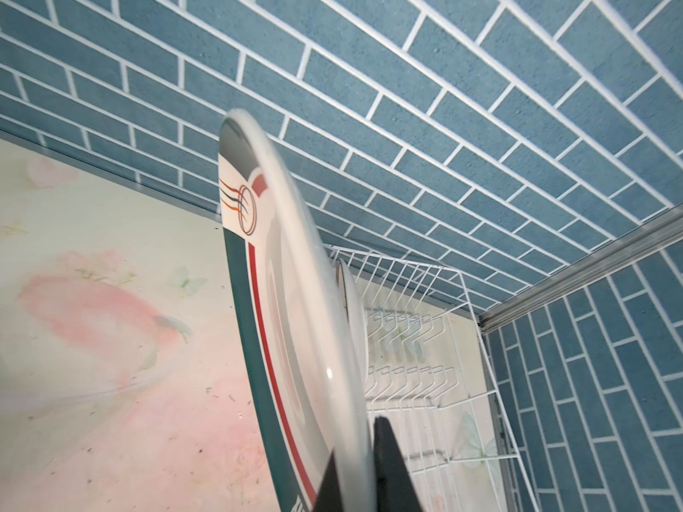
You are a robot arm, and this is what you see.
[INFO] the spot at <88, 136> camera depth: 44.9cm
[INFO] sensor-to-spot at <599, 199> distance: 43.3cm
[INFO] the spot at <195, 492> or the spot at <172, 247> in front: the spot at <195, 492>
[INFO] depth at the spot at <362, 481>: 6.5cm
